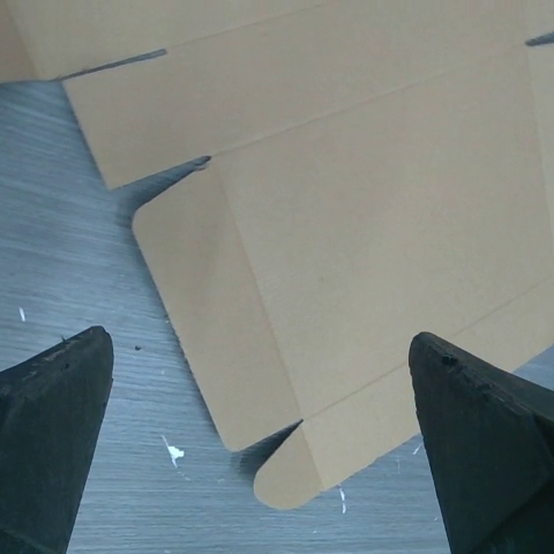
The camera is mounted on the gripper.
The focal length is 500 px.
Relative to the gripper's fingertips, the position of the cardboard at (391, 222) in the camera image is higher.
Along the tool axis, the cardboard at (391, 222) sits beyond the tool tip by 6 inches.
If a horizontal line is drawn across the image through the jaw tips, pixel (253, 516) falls below it.
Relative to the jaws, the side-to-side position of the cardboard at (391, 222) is 3 inches right.
